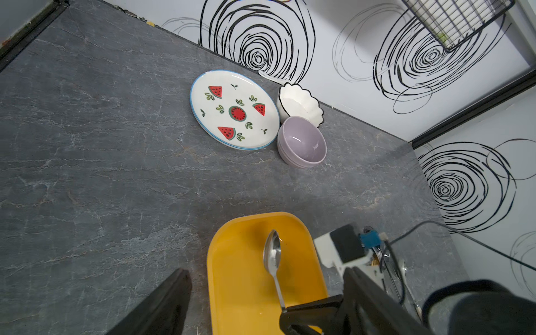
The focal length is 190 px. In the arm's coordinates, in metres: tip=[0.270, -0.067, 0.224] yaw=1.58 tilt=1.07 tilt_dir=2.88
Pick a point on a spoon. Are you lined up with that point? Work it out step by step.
Spoon: at (272, 246)
Spot straight below the gripper: (207, 282)
Error right in the image ≈ 0.077 m
Error up in the image ≈ 0.040 m
Image right, in the arm's axes = (cos(yaw), sin(yaw)) = (cos(1.58), sin(1.58)) = (-0.009, 1.000)
Image up, in the arm's axes = (-sin(yaw), cos(yaw)) = (-1.000, -0.009)
Move = error right × image right + error up × image up = 0.077 × (-0.009, 1.000) + 0.040 × (-1.000, -0.009) = (-0.041, 0.077) m
Target = tip + move = (0.270, -0.067) + (-0.041, 0.077) = (0.229, 0.010) m
Distance to move = √((-0.041)² + 0.077²) = 0.087 m
Lined up (within 0.02 m)? 0.087 ≥ 0.02, so no
